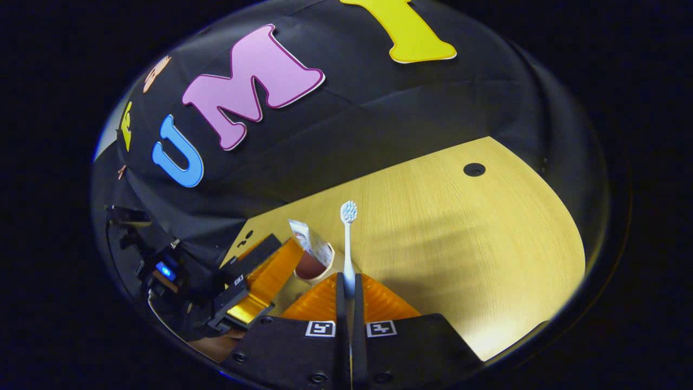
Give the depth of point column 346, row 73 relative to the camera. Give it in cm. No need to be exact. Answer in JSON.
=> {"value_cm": 28}
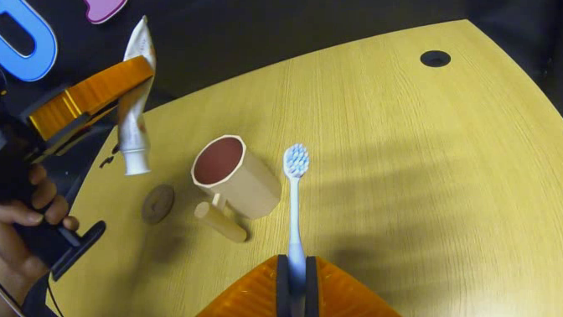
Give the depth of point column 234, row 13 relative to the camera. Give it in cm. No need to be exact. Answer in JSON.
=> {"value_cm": 43}
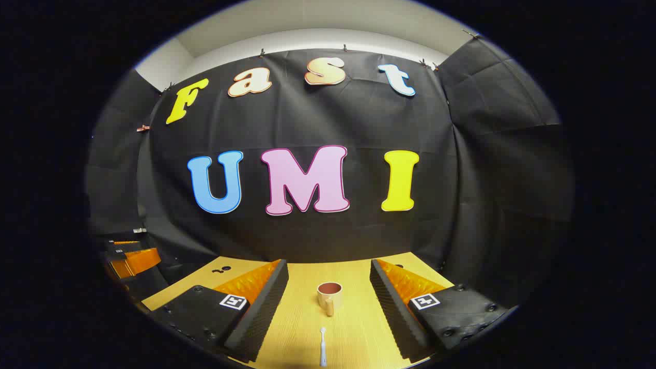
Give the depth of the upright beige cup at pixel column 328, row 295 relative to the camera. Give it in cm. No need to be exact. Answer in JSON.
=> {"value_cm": 36}
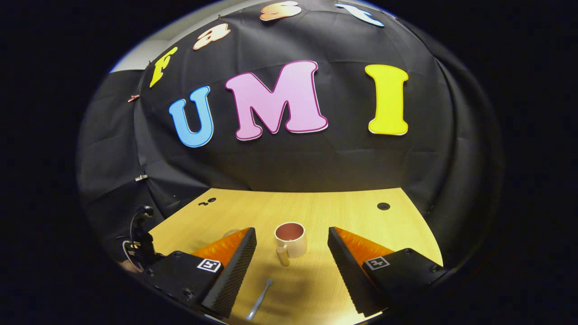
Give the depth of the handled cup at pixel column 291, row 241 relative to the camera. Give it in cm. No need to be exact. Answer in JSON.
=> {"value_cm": 29}
